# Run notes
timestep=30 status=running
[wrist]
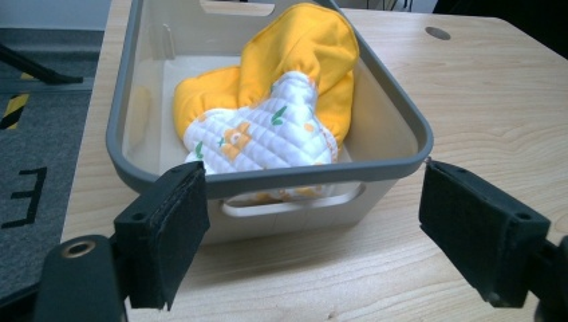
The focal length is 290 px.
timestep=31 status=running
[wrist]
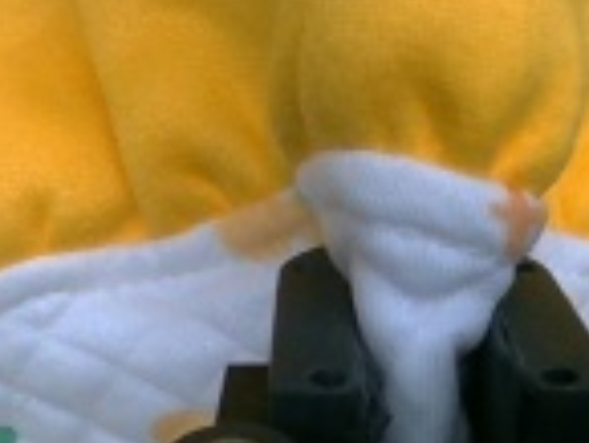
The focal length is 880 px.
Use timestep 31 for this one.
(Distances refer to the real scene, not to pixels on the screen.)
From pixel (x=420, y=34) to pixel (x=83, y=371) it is 59 millimetres.
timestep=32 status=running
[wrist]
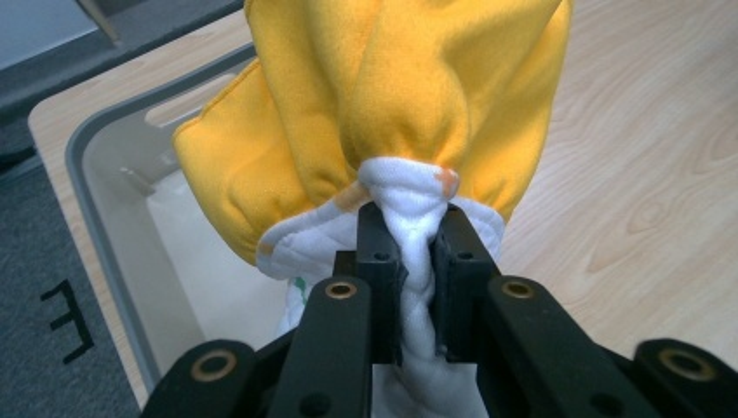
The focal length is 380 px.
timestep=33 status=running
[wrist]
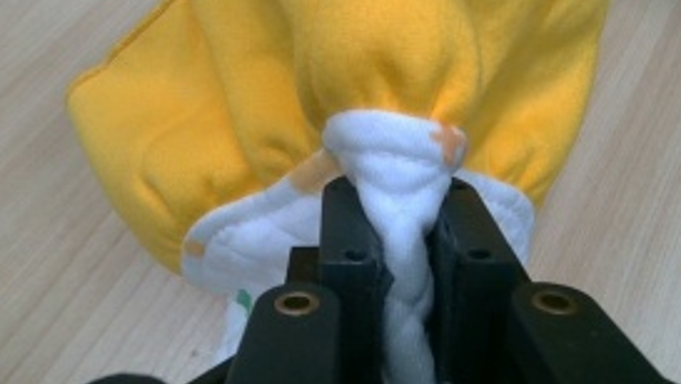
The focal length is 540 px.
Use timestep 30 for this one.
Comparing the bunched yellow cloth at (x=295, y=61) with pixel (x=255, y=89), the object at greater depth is pixel (x=255, y=89).
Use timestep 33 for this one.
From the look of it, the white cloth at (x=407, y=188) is 88 millimetres from the camera.
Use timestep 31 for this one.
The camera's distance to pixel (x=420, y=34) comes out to 79 millimetres.
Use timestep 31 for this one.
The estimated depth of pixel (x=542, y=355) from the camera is 78 millimetres.
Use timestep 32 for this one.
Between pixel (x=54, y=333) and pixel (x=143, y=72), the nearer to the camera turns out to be pixel (x=143, y=72).
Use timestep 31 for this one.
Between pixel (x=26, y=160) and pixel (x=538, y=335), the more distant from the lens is pixel (x=26, y=160).
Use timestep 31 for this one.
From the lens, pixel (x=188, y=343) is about 108 millimetres away.
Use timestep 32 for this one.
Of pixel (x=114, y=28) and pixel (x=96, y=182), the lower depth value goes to pixel (x=96, y=182).
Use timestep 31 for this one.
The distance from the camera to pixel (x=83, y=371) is 108 millimetres.
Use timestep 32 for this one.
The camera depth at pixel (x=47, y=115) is 399 millimetres.
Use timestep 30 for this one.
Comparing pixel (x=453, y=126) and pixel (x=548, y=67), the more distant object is pixel (x=548, y=67).
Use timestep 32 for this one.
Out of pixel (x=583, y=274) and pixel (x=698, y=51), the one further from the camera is pixel (x=698, y=51).
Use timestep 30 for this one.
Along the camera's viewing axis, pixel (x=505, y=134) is 362 millimetres out.
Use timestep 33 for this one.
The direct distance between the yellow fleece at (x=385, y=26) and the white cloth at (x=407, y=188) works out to 26 millimetres.
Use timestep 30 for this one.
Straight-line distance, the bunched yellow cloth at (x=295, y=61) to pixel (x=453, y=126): 250 millimetres.
